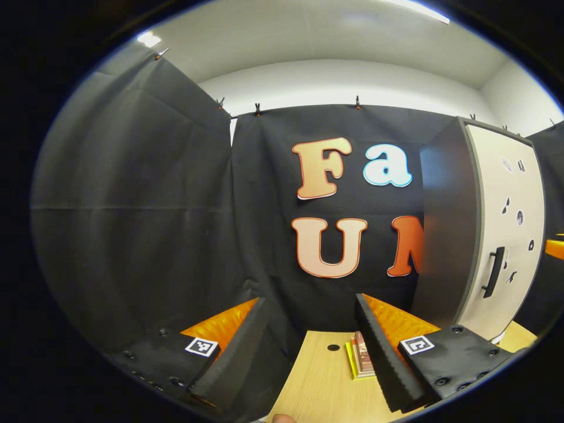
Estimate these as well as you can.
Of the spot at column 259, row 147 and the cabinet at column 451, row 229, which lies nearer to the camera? The cabinet at column 451, row 229
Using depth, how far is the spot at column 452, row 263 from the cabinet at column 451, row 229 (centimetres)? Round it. Roughly 11 centimetres
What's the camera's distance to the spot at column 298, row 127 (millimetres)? Roughly 930 millimetres
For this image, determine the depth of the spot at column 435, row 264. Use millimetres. Roughly 448 millimetres
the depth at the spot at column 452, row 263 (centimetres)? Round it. Roughly 35 centimetres
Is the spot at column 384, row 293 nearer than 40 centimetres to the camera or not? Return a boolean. False
